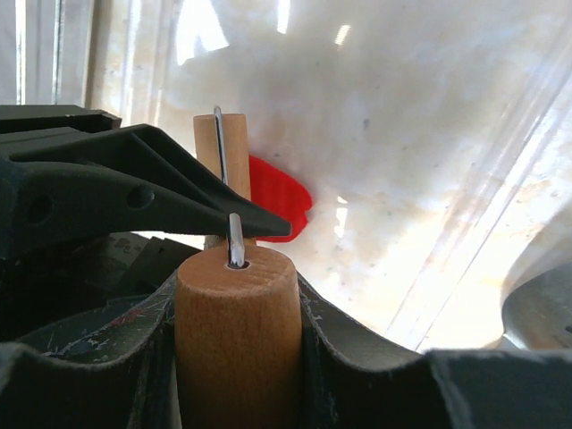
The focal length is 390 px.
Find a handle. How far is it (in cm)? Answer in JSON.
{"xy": [237, 340], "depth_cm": 8.0}
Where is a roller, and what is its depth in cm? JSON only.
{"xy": [209, 148], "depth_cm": 19.0}
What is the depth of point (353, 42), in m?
0.211
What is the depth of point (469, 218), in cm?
21.6
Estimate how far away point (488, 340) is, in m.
0.235
